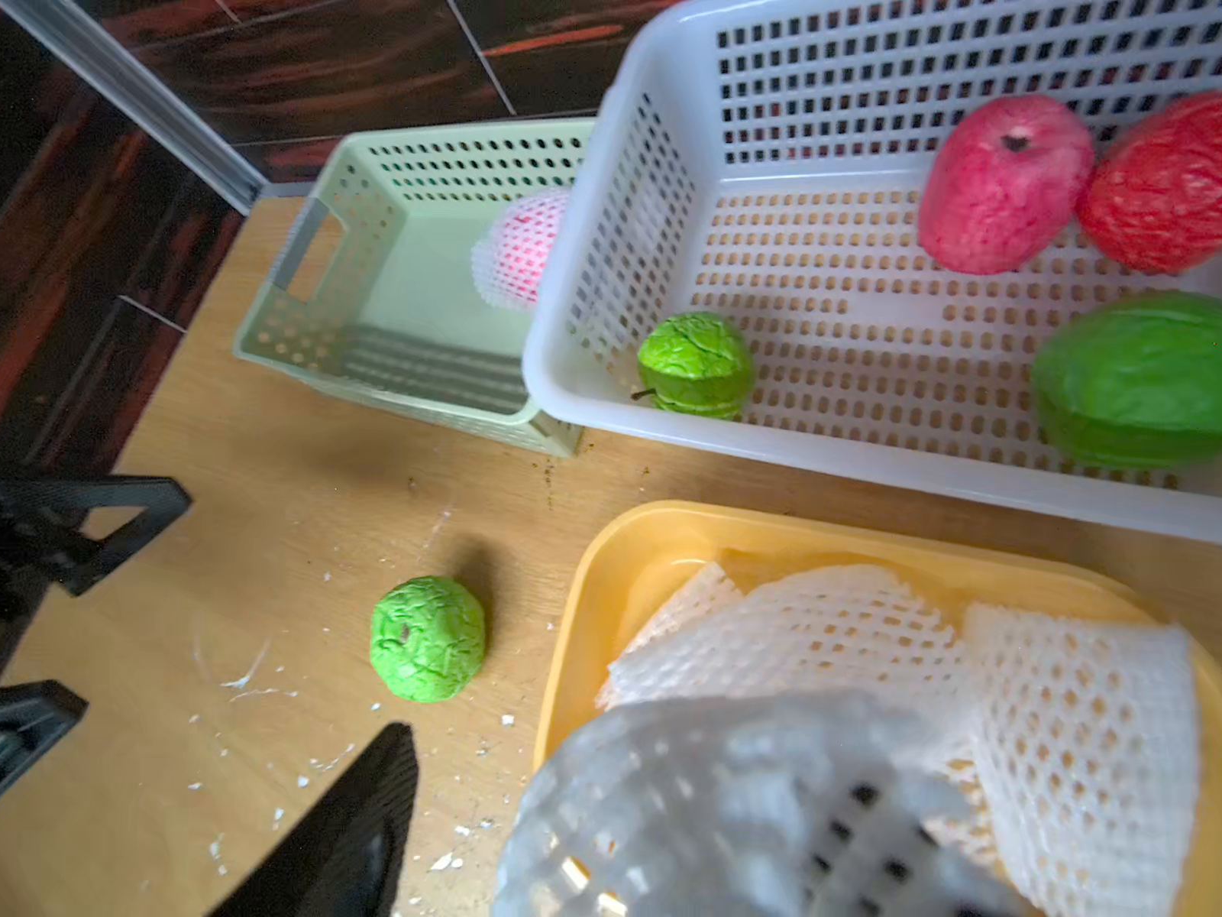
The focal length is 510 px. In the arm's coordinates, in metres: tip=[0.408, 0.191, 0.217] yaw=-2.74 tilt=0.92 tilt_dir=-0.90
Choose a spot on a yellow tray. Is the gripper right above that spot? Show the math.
Yellow tray: pixel (648, 552)
Where the gripper would land: (717, 712)
Error right in the picture ≈ -0.029 m
Error up in the picture ≈ 0.078 m
Picture right, in the arm's axes = (cos(yaw), sin(yaw)) = (cos(-2.74), sin(-2.74)) = (-0.920, -0.391)
Picture up, in the arm's axes = (-sin(yaw), cos(yaw)) = (0.391, -0.920)
Move = error right × picture right + error up × picture up = -0.029 × (-0.920, -0.391) + 0.078 × (0.391, -0.920) = (0.057, -0.060) m
Target = tip + move = (0.408, 0.191) + (0.057, -0.060) = (0.465, 0.131) m
Length of the move = √(0.057² + (-0.060)²) = 0.083 m
Lined up (within 0.02 m)? 0.083 ≥ 0.02, so no
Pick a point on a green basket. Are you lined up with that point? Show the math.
Green basket: pixel (398, 341)
Where the gripper would land: (717, 712)
Error right in the picture ≈ -0.254 m
Error up in the picture ≈ 0.274 m
Picture right, in the arm's axes = (cos(yaw), sin(yaw)) = (cos(-2.74), sin(-2.74)) = (-0.920, -0.391)
Picture up, in the arm's axes = (-sin(yaw), cos(yaw)) = (0.391, -0.920)
Move = error right × picture right + error up × picture up = -0.254 × (-0.920, -0.391) + 0.274 × (0.391, -0.920) = (0.341, -0.153) m
Target = tip + move = (0.408, 0.191) + (0.341, -0.153) = (0.749, 0.038) m
Length of the move = √(0.341² + (-0.153)²) = 0.374 m
Lined up (within 0.02 m)? 0.374 ≥ 0.02, so no
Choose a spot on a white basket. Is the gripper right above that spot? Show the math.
White basket: pixel (780, 112)
Where the gripper would land: (717, 712)
Error right in the picture ≈ 0.076 m
Error up in the picture ≈ 0.337 m
Picture right, in the arm's axes = (cos(yaw), sin(yaw)) = (cos(-2.74), sin(-2.74)) = (-0.920, -0.391)
Picture up, in the arm's axes = (-sin(yaw), cos(yaw)) = (0.391, -0.920)
Move = error right × picture right + error up × picture up = 0.076 × (-0.920, -0.391) + 0.337 × (0.391, -0.920) = (0.062, -0.340) m
Target = tip + move = (0.408, 0.191) + (0.062, -0.340) = (0.470, -0.149) m
Length of the move = √(0.062² + (-0.340)²) = 0.346 m
Lined up (within 0.02 m)? 0.346 ≥ 0.02, so no
